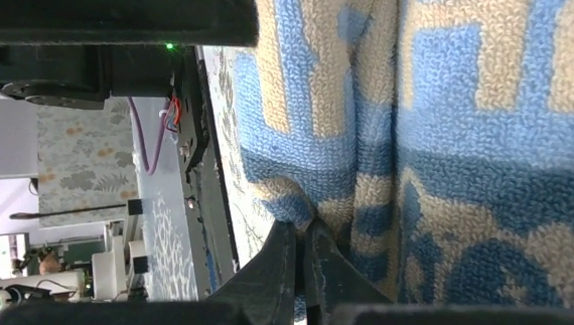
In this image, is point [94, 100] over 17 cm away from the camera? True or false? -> true
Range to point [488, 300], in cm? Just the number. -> 8.9
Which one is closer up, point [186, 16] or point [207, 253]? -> point [186, 16]
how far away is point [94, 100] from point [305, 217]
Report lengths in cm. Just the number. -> 29.9
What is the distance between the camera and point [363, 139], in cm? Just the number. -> 12.3
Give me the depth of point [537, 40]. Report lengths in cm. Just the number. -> 7.9
